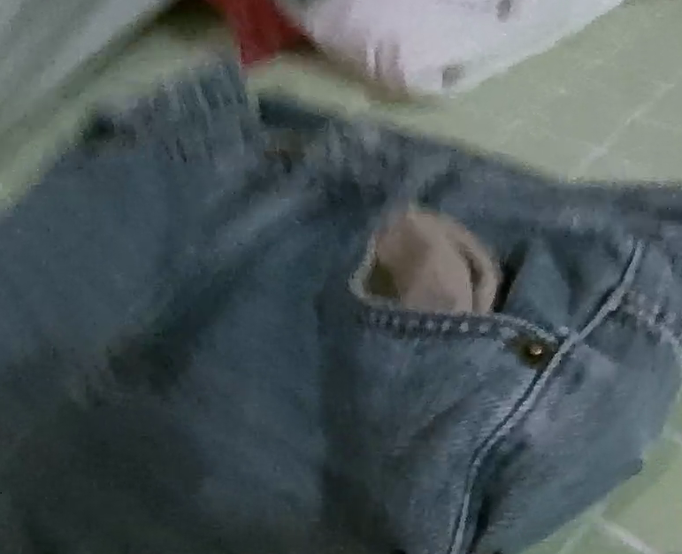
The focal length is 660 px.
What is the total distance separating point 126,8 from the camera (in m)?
0.507

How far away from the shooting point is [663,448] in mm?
179

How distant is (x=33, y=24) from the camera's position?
0.443 metres

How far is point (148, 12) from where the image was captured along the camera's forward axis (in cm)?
52.6

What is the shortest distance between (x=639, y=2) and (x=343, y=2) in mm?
201

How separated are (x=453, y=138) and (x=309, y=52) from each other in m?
0.161

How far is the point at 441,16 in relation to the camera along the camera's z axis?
0.342 metres

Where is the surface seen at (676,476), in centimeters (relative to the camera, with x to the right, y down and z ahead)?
(10.0, 5.8, 17.1)

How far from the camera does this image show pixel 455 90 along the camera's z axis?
336 mm

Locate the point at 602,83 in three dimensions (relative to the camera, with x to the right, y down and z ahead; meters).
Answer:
(0.135, -0.109, 0.324)

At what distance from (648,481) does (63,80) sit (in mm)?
519

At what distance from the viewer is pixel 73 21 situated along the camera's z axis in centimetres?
47.5

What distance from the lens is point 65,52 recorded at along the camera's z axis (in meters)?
0.487

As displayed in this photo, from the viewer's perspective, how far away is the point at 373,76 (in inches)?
14.16

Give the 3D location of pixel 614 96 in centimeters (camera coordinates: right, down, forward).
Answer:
(13.8, -10.0, 31.5)
